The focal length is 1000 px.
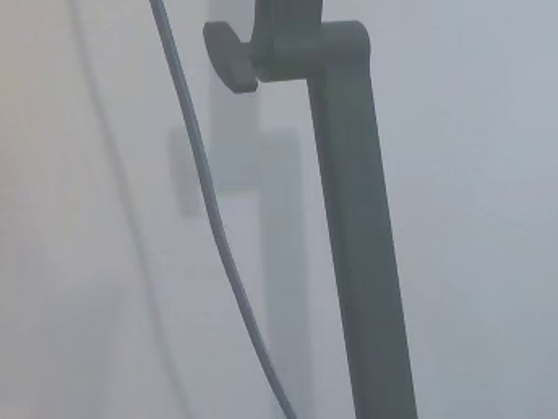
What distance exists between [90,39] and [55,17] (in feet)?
0.070

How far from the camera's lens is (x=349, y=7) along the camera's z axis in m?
0.631

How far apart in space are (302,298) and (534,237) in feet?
0.633

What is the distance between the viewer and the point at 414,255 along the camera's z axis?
68.9 cm

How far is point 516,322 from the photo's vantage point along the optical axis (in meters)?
0.743

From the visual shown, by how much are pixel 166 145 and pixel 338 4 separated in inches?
5.52

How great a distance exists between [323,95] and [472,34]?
225 mm

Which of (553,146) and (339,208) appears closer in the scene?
(339,208)

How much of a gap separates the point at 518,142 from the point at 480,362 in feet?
0.543

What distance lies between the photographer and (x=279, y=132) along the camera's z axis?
2.077ft

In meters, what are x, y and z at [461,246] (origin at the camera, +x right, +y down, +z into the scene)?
(0.130, 0.026, 0.707)

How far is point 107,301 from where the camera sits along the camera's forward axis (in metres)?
0.594

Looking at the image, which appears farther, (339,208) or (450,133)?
(450,133)

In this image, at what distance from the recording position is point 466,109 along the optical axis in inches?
27.05

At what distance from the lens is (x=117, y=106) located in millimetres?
577

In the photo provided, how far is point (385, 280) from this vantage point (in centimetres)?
49.7

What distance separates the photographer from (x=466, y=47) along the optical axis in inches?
26.64

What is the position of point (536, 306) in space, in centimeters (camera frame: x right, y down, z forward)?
(19.6, 7.3, 75.0)

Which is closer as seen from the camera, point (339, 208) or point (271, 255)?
point (339, 208)

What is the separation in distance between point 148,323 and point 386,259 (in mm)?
179

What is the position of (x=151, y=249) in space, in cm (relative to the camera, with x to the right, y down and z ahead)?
(-7.6, 2.4, 60.1)
